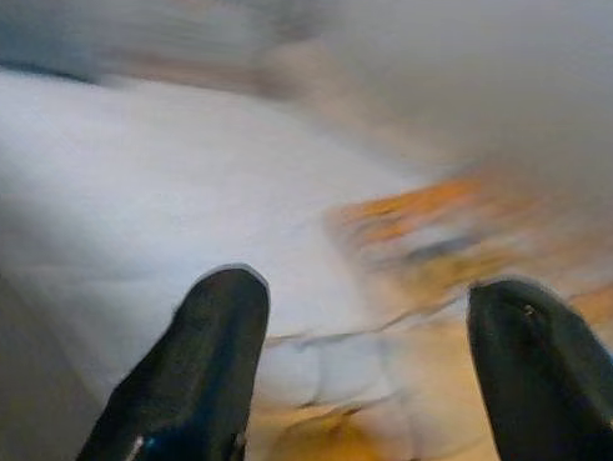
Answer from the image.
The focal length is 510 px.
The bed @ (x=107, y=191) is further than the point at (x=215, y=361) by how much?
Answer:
Around 28 in.
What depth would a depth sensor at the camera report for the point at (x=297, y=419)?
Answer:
Around 19 in.
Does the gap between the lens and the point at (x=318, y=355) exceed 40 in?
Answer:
No.
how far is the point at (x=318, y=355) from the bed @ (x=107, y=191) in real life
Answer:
Around 17 in.
